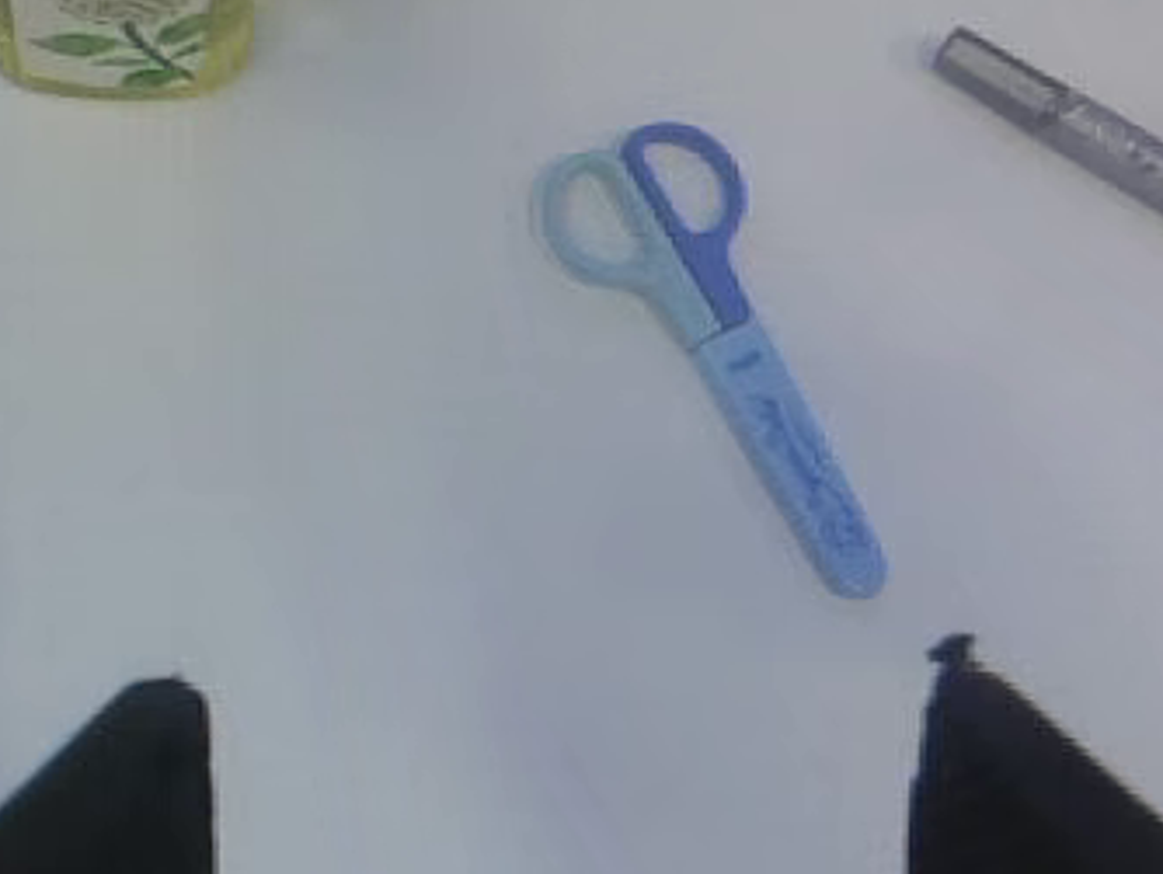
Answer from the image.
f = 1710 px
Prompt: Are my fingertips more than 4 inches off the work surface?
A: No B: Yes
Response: B

